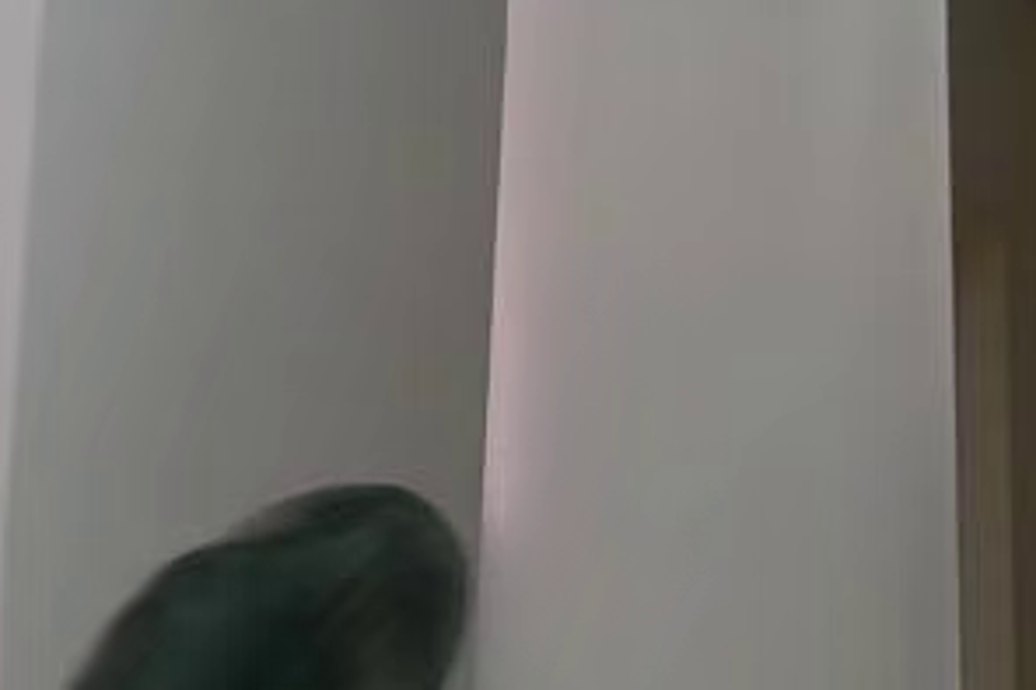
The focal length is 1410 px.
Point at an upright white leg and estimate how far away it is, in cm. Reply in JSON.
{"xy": [722, 450], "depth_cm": 9.0}
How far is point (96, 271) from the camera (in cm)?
84.5
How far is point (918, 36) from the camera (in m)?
0.105
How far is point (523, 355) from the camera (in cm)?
10.4
